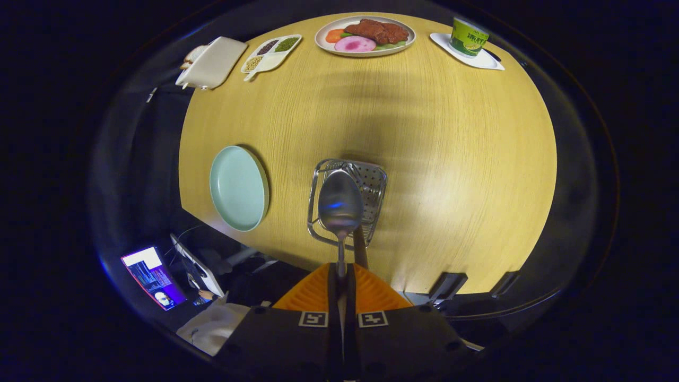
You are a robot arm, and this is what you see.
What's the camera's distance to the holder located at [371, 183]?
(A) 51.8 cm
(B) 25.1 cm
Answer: (B)
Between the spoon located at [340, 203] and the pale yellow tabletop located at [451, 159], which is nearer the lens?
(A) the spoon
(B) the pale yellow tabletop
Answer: (A)
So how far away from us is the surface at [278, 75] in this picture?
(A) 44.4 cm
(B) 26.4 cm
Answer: (B)
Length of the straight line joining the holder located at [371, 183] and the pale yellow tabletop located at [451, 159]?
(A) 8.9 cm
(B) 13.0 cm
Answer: (B)
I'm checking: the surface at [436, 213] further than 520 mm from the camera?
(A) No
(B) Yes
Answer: (A)
